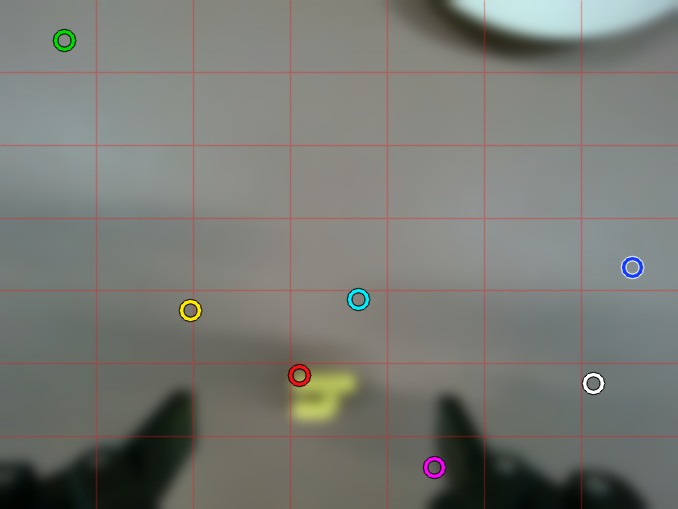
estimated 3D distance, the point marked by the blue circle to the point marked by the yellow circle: 24 cm
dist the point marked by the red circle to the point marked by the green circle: 21 cm
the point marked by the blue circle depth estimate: 23 cm
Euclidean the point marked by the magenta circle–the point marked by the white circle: 10 cm
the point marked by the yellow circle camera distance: 22 cm
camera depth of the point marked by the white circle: 23 cm
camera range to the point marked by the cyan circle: 22 cm
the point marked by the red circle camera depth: 22 cm
